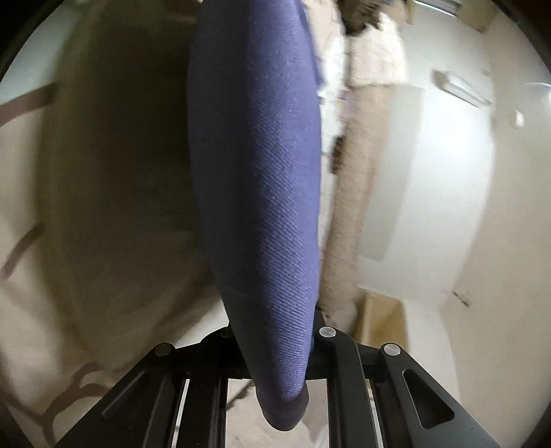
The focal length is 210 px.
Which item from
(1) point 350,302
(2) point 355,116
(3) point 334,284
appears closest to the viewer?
(2) point 355,116

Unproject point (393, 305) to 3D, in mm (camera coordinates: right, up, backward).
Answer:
(778, -465, -1231)

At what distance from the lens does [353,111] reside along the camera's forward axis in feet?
2.39

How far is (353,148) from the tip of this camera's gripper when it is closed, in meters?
0.83

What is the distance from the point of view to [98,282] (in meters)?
0.08

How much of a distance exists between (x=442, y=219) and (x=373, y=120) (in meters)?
0.71

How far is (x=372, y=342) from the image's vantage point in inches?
52.25

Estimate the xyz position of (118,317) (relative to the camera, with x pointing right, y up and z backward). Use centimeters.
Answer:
(-9.7, -4.9, -9.6)

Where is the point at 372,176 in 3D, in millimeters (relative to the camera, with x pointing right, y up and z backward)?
(468, 299, -949)

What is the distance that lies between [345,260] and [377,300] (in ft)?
1.62

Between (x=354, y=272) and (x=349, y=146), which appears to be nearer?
(x=349, y=146)

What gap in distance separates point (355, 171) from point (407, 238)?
590 mm

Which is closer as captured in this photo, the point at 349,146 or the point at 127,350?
the point at 127,350

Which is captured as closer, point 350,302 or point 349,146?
point 349,146

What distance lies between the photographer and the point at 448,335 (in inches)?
37.66

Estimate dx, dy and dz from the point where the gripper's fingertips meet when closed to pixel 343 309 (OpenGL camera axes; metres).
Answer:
(0.395, -0.400, -1.060)

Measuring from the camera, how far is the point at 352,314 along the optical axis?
125.9 cm

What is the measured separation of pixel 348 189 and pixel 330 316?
2.218ft

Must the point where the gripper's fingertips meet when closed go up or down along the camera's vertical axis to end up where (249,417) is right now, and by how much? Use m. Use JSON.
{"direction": "down", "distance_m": 0.375}

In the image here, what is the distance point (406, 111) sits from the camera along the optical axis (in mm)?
877

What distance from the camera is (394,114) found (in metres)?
0.91

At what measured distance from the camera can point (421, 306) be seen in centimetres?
116.2

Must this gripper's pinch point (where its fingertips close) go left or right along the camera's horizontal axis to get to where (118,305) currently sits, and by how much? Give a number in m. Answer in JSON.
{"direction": "left", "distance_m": 0.096}

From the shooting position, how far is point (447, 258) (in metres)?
1.01

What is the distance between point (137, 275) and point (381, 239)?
1.27 metres

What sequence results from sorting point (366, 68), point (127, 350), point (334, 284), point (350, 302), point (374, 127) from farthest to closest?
point (350, 302) > point (334, 284) > point (374, 127) > point (366, 68) > point (127, 350)

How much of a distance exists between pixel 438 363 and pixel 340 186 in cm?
112.9
